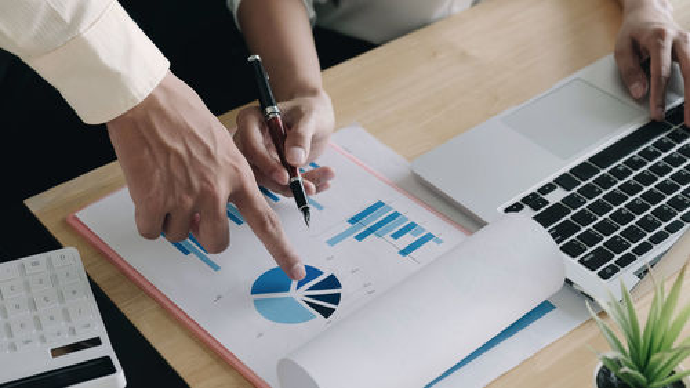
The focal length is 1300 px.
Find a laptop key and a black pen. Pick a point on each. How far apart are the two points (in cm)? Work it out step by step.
Laptop key: at (628, 144), depth ≈ 105.4 cm
Black pen: at (279, 134), depth ≈ 101.6 cm
Gap across the image ≈ 28.1 cm
Depth gap = 105.4 − 101.6 = 3.8 cm
Distance = √(gap across the image² + depth gap²) = √(28.1² + 3.8²) = 28.4 cm
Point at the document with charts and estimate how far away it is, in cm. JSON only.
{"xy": [254, 283], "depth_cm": 94.4}
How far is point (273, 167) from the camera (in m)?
1.004
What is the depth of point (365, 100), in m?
1.122
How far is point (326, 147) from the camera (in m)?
1.063
